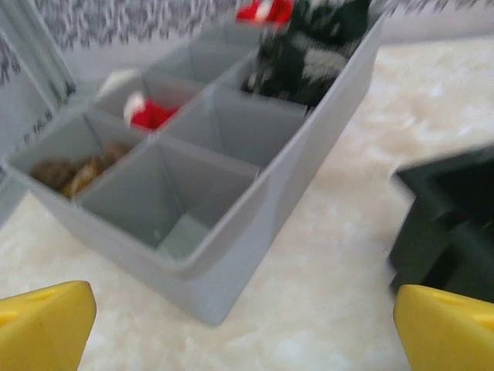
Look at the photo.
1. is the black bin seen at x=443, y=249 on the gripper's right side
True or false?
true
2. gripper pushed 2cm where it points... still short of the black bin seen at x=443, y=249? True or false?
true
